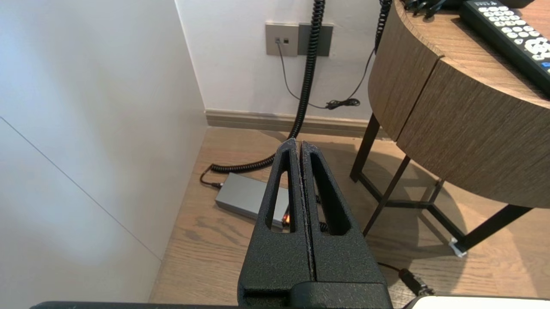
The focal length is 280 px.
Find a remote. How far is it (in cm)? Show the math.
Location: (501, 27)
Opposite edges: (502, 54), (528, 24)
Apparent span = √((528 − 502)² + (54 − 24)²) = 40 px
Physical span ≈ 5.0 cm
Depth = focal length × physical span / apparent span = 280 × 5.0 / 40 = 35.0 cm
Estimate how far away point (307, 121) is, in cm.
109.7
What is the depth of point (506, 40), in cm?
33.3
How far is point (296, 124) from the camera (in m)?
1.014
